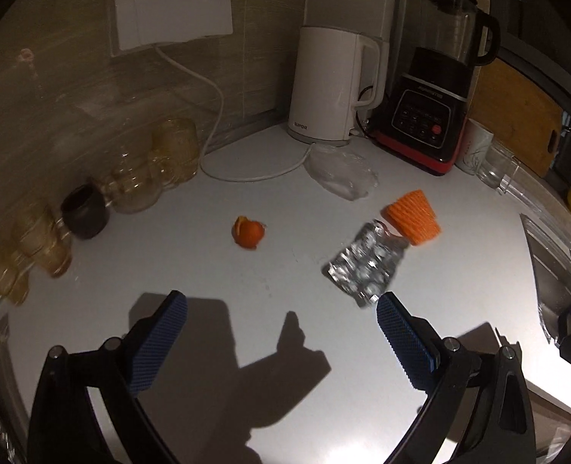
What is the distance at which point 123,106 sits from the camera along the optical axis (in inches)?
9.58

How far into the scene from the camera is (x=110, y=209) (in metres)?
0.288

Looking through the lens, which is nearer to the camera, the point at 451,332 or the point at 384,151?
the point at 451,332

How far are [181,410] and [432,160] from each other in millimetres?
567

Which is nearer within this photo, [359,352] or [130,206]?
[359,352]

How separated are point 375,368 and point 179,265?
22.5 cm

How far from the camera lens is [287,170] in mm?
376

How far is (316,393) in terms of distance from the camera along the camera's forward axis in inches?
6.27

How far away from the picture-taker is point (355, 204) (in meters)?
0.333

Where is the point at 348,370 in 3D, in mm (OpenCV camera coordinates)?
(55, 120, 174)

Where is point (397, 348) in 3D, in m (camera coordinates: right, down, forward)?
(0.049, 0.051, 0.085)

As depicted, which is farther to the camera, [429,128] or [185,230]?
[429,128]

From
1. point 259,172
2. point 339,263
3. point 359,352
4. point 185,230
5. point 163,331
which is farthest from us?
point 259,172

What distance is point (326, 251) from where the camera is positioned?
0.267 meters

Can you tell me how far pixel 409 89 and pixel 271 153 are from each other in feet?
1.092

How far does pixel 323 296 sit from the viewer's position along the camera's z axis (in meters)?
0.226

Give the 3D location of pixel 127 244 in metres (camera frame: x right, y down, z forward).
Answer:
(-0.201, 0.016, 0.250)

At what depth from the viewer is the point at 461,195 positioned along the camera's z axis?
1.293 ft

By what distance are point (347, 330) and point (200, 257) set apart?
0.564 feet

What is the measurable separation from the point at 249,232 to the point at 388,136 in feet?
1.319

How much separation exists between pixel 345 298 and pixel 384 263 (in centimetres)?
6.8

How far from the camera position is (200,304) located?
0.688ft

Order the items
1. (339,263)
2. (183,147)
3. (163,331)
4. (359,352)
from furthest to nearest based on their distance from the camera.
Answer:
(183,147) > (339,263) > (359,352) > (163,331)
